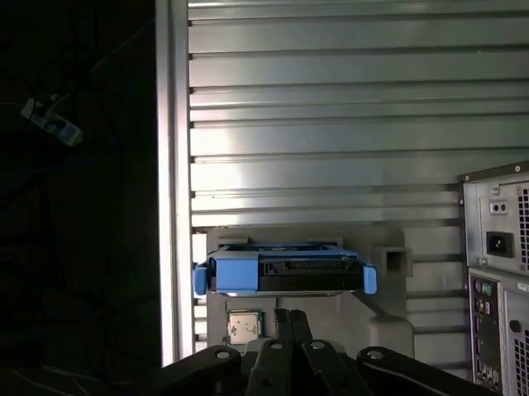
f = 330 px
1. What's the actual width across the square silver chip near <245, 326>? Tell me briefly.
The square silver chip near <245, 326> is approximately 3.6 cm in width.
